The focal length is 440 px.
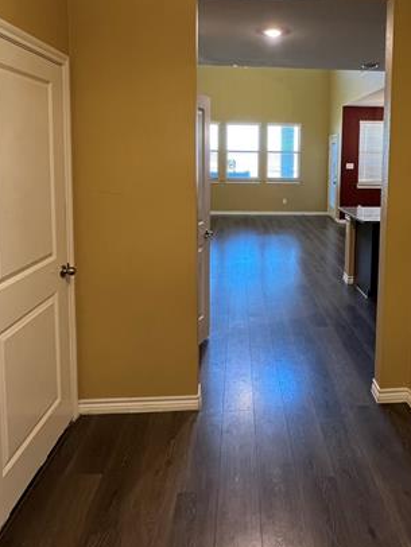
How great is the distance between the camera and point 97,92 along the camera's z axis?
8.04 ft

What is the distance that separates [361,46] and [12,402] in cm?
384

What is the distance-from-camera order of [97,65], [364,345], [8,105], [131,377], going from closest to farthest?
[8,105] < [97,65] < [131,377] < [364,345]

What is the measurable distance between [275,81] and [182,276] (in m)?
8.28

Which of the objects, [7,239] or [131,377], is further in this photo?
[131,377]

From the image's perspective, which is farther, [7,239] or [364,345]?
[364,345]

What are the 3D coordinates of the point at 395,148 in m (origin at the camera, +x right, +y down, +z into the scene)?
(1.14, -0.75, 2.45)

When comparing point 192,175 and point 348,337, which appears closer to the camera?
point 192,175

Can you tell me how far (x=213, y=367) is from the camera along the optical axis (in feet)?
11.3

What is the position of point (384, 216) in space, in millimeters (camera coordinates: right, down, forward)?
(1103, -352, 2585)

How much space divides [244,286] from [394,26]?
3432mm

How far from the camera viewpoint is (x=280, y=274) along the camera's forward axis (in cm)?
570

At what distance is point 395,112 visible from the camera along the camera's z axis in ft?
7.83

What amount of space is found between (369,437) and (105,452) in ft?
4.65

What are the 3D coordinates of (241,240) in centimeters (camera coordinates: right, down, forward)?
(66, -62, 772)

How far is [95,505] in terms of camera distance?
2296 mm

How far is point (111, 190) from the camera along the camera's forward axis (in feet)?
8.56

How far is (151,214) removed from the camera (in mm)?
2637

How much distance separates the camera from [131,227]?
266 cm

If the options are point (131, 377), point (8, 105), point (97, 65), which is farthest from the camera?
point (131, 377)

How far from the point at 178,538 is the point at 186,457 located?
480 millimetres

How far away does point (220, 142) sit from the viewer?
985cm

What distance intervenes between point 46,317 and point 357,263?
371 cm
